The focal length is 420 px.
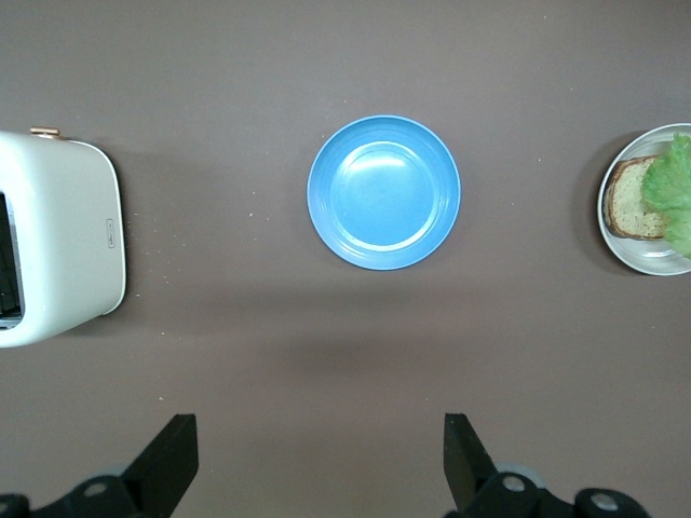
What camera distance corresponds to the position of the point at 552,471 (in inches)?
25.08

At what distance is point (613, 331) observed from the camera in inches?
23.67

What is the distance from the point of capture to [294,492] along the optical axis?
643mm

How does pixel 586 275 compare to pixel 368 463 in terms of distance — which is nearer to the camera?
pixel 586 275

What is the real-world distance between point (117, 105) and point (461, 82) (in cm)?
45.4

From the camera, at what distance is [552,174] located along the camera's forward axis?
56.5 centimetres

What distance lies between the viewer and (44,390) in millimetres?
614

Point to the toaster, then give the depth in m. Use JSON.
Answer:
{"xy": [59, 248], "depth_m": 0.439}

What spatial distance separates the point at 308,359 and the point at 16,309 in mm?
351

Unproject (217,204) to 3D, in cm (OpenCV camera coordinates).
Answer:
(-17.9, -8.1, 57.0)

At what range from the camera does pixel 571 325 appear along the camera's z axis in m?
0.600

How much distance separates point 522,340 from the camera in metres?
0.603

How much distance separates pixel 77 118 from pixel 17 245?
22.5 cm

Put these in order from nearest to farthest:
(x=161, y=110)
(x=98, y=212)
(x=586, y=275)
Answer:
(x=98, y=212)
(x=161, y=110)
(x=586, y=275)

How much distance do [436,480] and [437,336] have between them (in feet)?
0.765

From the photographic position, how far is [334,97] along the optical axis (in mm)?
548

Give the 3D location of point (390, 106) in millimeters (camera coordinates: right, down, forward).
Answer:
(54, -207, 550)
